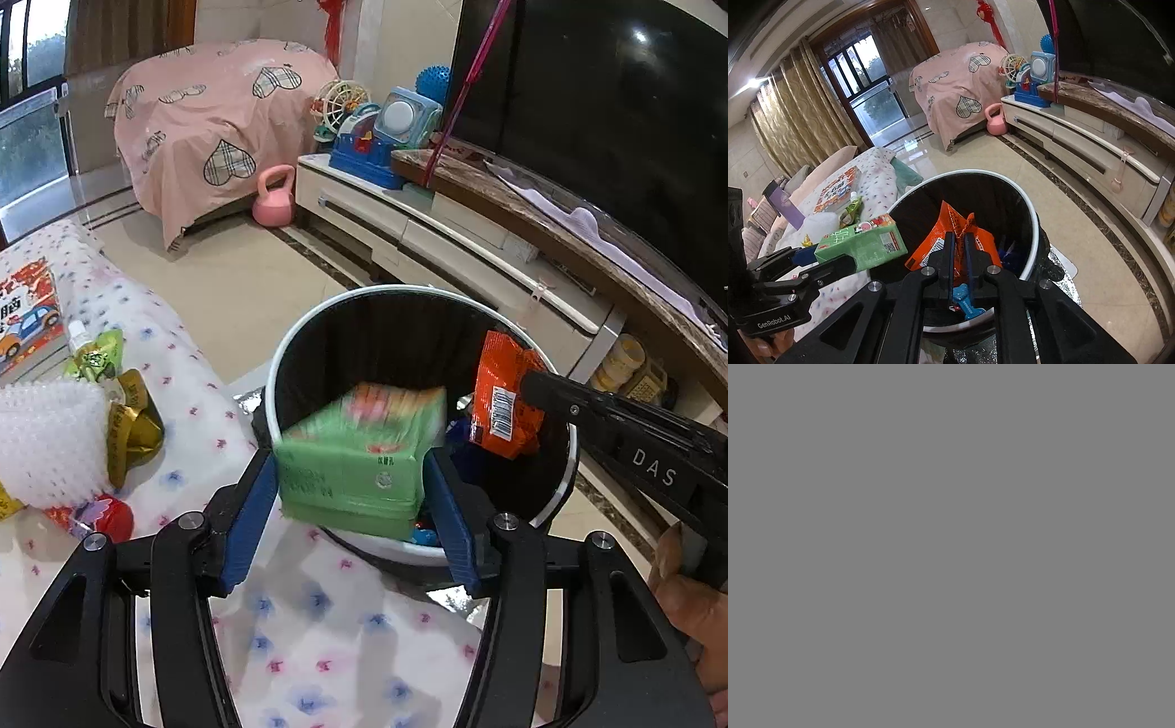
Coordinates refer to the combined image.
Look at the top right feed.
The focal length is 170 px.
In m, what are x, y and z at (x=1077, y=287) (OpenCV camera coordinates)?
(0.434, 0.336, 0.423)

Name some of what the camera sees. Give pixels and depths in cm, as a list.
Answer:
- bin [1034,224]: 13.8 cm
- orange snack wrapper [938,229]: 13.9 cm
- carton [862,243]: 12.6 cm

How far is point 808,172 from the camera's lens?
176.1 cm

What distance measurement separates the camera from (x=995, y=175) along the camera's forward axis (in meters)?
0.204

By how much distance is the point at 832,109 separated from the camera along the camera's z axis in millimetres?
1582

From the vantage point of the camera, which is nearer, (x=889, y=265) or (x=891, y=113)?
(x=889, y=265)

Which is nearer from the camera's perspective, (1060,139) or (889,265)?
(889,265)

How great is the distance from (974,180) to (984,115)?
1223 millimetres

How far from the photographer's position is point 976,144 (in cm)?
136.8

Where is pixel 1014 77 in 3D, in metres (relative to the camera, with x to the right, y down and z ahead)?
(0.437, -0.842, 1.009)

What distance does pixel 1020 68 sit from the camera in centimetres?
91.5

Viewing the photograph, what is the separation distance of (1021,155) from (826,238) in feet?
3.697

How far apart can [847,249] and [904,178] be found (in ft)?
2.006

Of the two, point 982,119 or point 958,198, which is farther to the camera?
point 982,119

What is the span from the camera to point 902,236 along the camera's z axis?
245 mm

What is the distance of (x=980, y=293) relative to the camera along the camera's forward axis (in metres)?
0.067

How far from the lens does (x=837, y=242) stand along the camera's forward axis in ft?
0.385

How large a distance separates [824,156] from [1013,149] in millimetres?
2414
